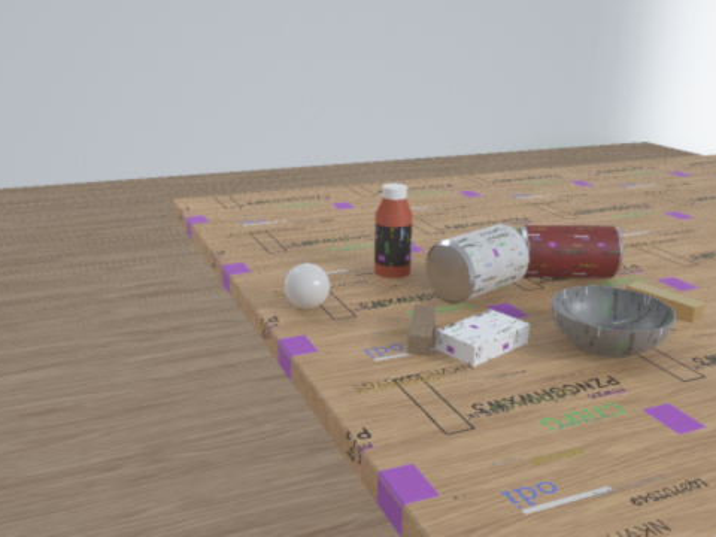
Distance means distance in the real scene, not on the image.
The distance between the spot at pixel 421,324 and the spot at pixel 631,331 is 20.0cm.
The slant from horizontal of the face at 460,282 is 90 degrees.
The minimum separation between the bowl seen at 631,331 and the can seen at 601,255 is 11.2cm.
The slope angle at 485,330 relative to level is 0 degrees.
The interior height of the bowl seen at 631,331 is 3.6cm.
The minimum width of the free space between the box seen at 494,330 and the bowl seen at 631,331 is 2.5cm.
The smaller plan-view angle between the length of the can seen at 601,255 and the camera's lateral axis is 0 degrees.
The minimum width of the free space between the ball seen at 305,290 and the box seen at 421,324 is 10.0cm.
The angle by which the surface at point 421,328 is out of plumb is 89 degrees.
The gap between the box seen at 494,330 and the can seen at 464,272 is 4.9cm.
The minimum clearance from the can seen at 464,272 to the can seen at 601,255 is 1.2cm.
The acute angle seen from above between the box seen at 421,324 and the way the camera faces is 8 degrees.
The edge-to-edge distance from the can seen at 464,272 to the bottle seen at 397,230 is 5.5cm.
